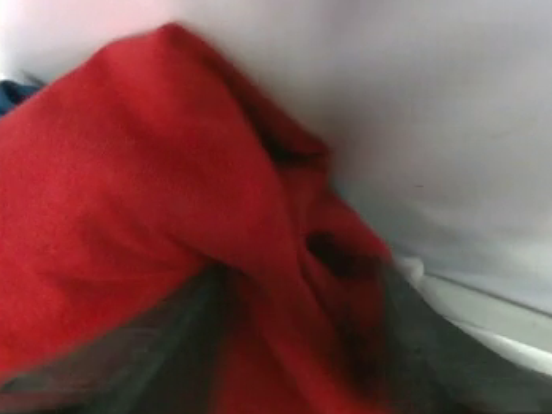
Query: Is the surface at (x=438, y=300) or is the surface at (x=211, y=387) the farther one from the camera?
Result: the surface at (x=438, y=300)
Query: The surface at (x=99, y=299) — depth in cm? A rough figure will do.
Result: 15 cm
Query: What's the range from the camera to the surface at (x=172, y=153) in cm? A rough figure will do.
Result: 14 cm
Query: farther from camera: the surface at (x=310, y=362) than the surface at (x=484, y=265)? Yes or no?
Result: no
Query: What's the z-distance of the surface at (x=78, y=99) from the camera in cm? A rough figure will do.
Result: 15 cm
Query: How far is the surface at (x=484, y=265) located from the surface at (x=78, y=99) in cm? A rough figure will do.
Result: 14 cm
